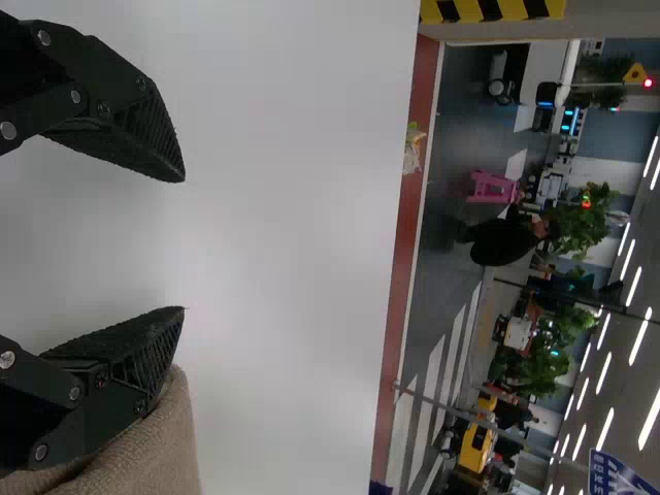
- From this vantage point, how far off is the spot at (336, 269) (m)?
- 0.464 m
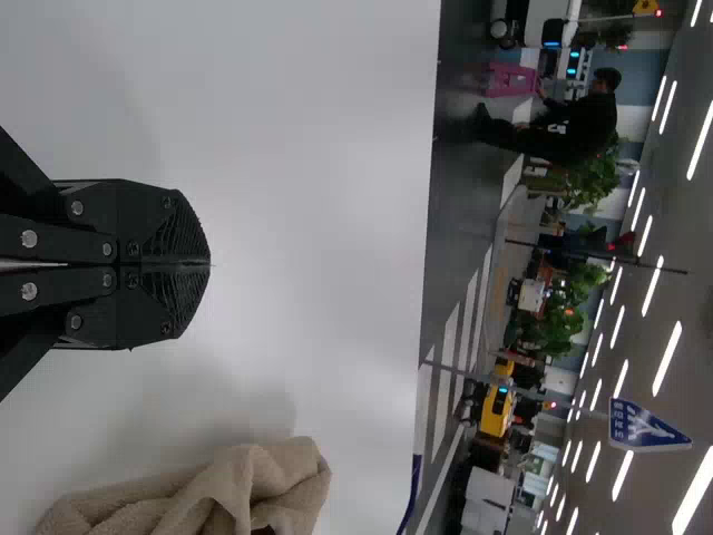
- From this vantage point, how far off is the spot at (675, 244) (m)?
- 6.994 m
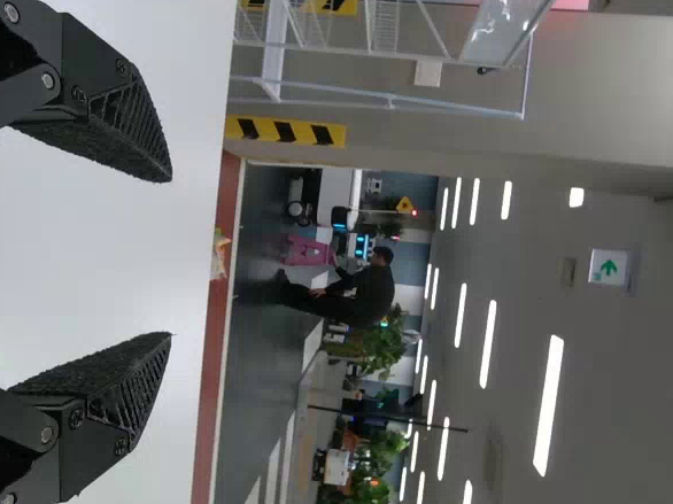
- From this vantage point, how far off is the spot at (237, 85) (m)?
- 2.225 m
